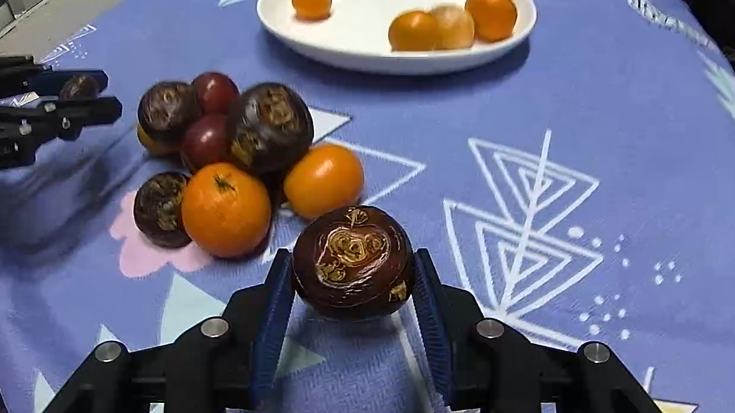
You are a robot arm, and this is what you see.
> A point one quarter of the way from the smooth orange at <227, 211> toward the pale peeled fruit at <456, 25> lies on which side of the smooth orange at <227, 211>, right or left?
right
> Scanning upward from the bottom edge of the image, which of the pale peeled fruit at <456, 25> or the smooth orange at <227, 211> do you hit first?
the smooth orange
> If the wrist rolled 180 degrees so the camera is upside down, would the smooth orange at <227, 211> show up to the left or right of the dark brown fruit at <353, 261>?
right
> Making a collage where they overlap and the real depth order is kept, which of the pale peeled fruit at <456, 25> or the dark brown fruit at <353, 261> goes in front?
the dark brown fruit
> Cropping slivers off the image's lower edge, which object is lost sooner, the smooth orange at <227, 211> or the pale peeled fruit at <456, 25>?
the smooth orange
